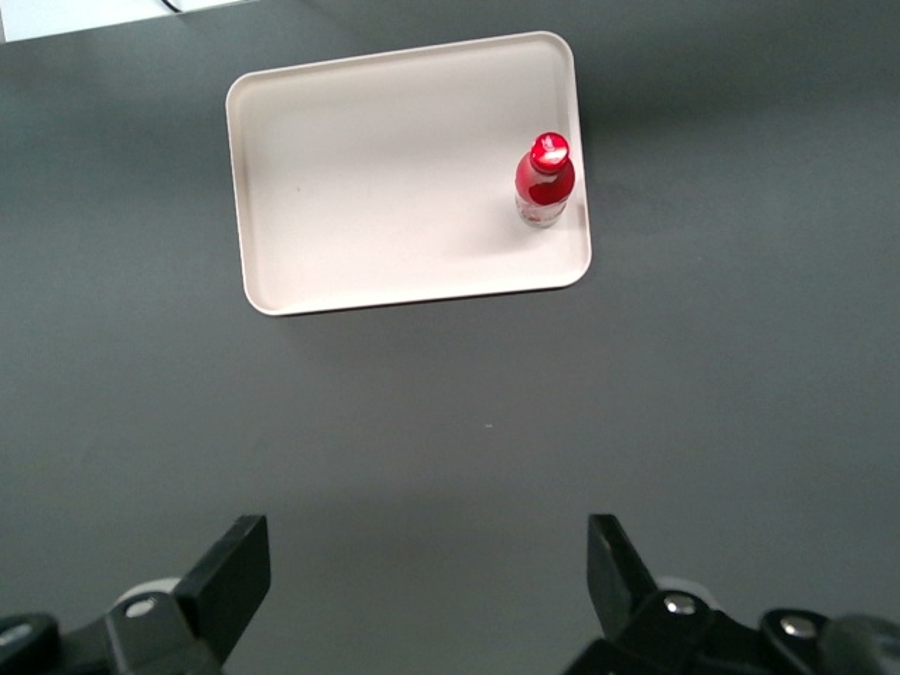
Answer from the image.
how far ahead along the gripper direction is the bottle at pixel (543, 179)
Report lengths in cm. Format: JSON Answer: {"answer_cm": 29.7}
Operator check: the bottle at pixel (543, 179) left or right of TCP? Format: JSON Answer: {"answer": "right"}
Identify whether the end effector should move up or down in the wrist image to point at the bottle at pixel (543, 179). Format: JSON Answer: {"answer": "up"}
